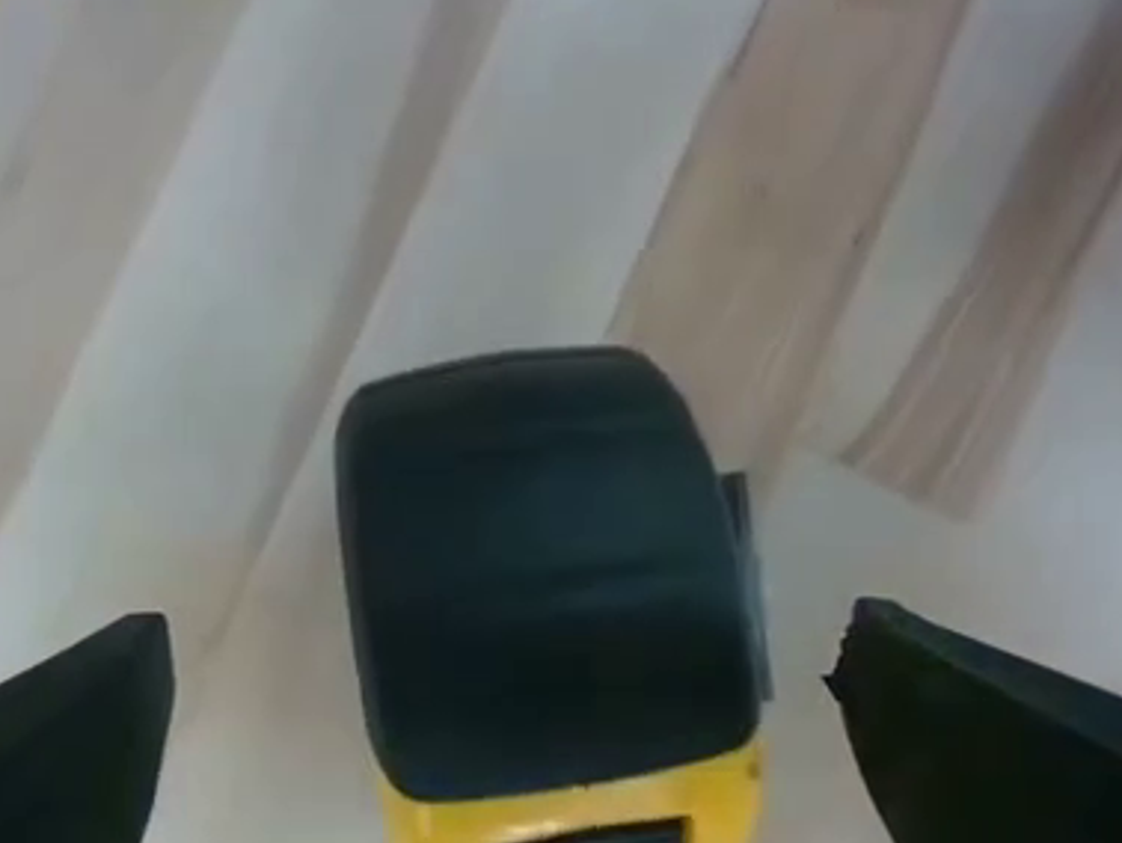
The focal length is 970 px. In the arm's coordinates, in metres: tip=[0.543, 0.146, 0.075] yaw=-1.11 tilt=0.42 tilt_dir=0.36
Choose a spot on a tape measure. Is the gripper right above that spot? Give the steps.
Tape measure: pixel (550, 633)
Going straight down, the gripper lands at: (542, 658)
Gap right in the picture ≈ 0.000 m
Gap up in the picture ≈ 0.004 m
Picture right, in the arm's axes = (cos(yaw), sin(yaw)) = (cos(-1.11), sin(-1.11)) = (0.445, -0.896)
Picture up, in the arm's axes = (-sin(yaw), cos(yaw)) = (0.896, 0.445)
Move = gap right × picture right + gap up × picture up = 0.000 × (0.445, -0.896) + 0.004 × (0.896, 0.445) = (0.004, 0.002) m
Target = tip + move = (0.543, 0.146) + (0.004, 0.002) = (0.547, 0.148) m
Length of the move = √(0.004² + 0.002²) = 0.004 m
Lined up (within 0.02 m)? 0.004 < 0.02, so yes
